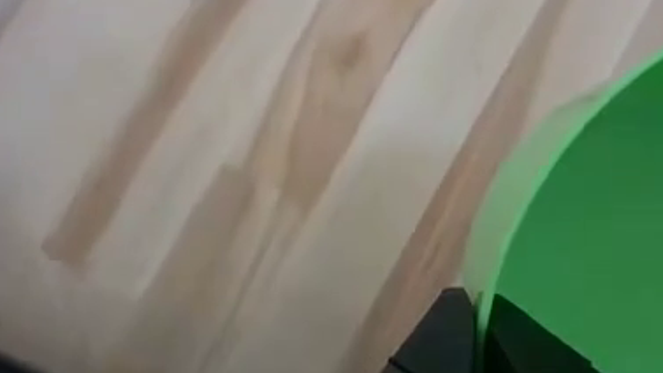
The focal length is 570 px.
distance from camera to the bowl at (662, 247)	14 cm
camera range to pixel (361, 352)	26 cm
pixel (306, 185) camera depth	26 cm
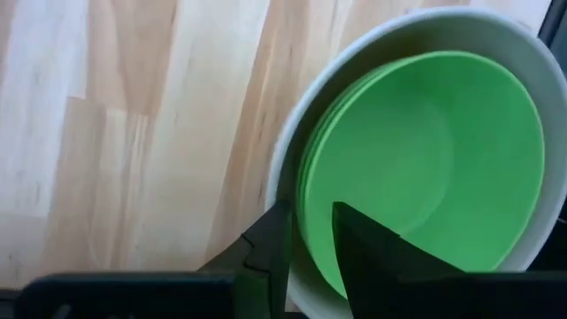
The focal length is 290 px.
distance from camera to pixel (226, 255)	7 cm
camera range to pixel (99, 128)	15 cm
pixel (490, 34) camera depth	12 cm
